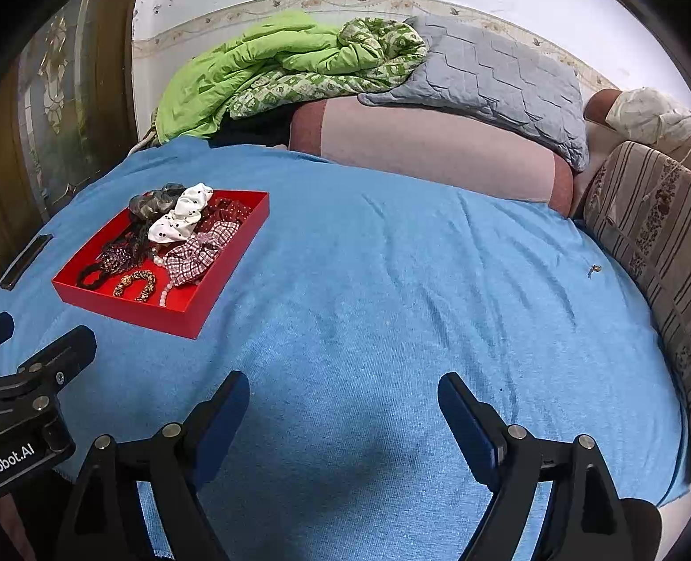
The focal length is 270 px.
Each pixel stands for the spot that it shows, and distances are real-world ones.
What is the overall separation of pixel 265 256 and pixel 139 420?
21.9cm

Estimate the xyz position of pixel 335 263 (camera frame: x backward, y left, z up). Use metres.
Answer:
(-0.306, 0.011, 0.019)

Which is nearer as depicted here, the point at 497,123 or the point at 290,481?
the point at 290,481

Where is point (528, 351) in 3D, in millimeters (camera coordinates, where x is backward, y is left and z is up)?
(-229, -191, -70)

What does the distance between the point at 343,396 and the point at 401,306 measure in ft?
0.374

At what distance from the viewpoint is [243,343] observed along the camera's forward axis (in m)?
0.210

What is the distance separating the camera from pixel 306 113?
1.977ft

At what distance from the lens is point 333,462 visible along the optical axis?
146 millimetres

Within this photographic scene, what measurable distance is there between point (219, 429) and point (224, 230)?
234mm

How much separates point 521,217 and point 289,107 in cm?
62.9

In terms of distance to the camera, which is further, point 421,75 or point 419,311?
point 421,75

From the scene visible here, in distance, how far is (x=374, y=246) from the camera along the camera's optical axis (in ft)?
1.121

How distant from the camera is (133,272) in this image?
255 millimetres

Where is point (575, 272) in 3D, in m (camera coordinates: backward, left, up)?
(-0.353, -0.407, 0.023)

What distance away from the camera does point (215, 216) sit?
29.5 cm

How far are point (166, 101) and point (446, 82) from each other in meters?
0.835

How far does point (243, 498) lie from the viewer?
11.8 centimetres

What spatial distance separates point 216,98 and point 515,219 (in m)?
0.817

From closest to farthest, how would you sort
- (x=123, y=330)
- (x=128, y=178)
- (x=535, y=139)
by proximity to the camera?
(x=123, y=330)
(x=128, y=178)
(x=535, y=139)

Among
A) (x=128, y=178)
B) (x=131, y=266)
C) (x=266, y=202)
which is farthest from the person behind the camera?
(x=128, y=178)

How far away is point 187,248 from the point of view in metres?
0.245

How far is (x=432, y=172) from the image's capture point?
60.6 cm

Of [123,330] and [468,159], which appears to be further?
[468,159]
